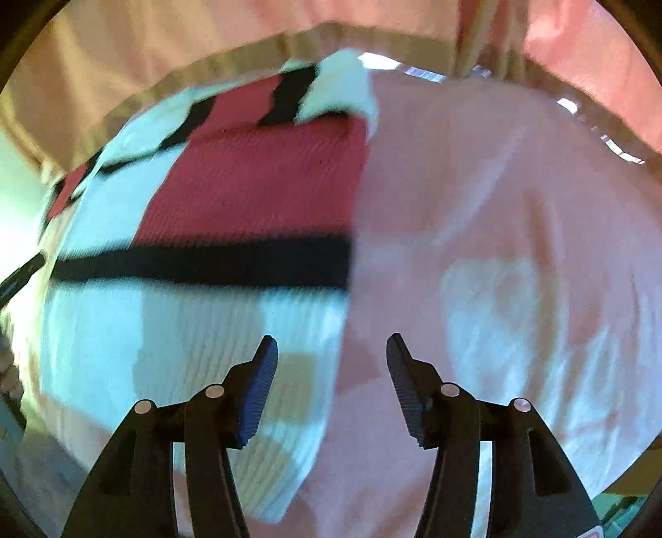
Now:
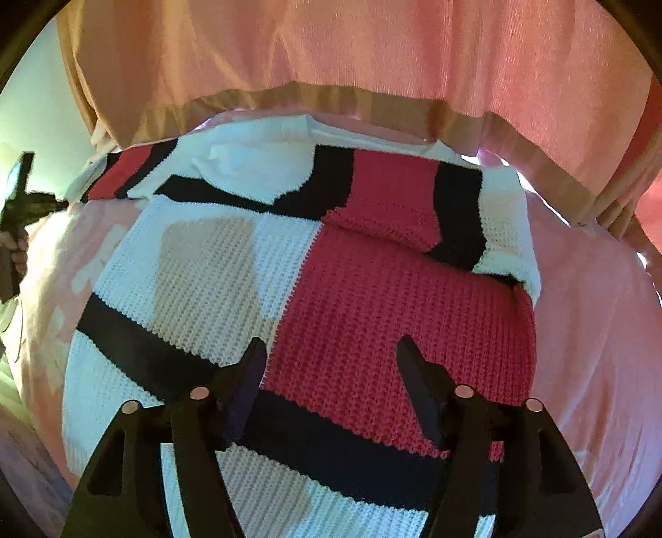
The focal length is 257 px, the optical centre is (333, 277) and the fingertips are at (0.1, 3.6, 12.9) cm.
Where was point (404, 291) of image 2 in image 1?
[248, 154]
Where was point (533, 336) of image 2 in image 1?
[363, 140]
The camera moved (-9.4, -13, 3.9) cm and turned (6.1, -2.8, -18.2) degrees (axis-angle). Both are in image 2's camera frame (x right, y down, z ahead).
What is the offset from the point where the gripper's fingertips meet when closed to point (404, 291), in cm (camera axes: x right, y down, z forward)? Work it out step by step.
In image 1: (248, 154)
Lens distortion: too large to triangulate
Depth ≈ 18.9 cm
Right of the camera ≈ 5.4 cm
Down from the camera ≈ 1.1 cm
Offset = (right, down, depth) - fingertips = (5.4, 1.1, 18.9) - (0.1, 3.6, 12.9) = (5.3, -2.5, 6.0) cm
Between the fingers? no
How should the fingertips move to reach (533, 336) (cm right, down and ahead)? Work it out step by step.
In image 1: (363, 140)
Lens distortion: too large to triangulate
Depth ≈ 16.0 cm
Right of the camera ≈ 16.6 cm
Down from the camera ≈ 4.9 cm
Offset = (right, down, depth) - fingertips = (16.6, 4.9, 16.0) - (0.1, 3.6, 12.9) = (16.5, 1.3, 3.1) cm
Between the fingers? no
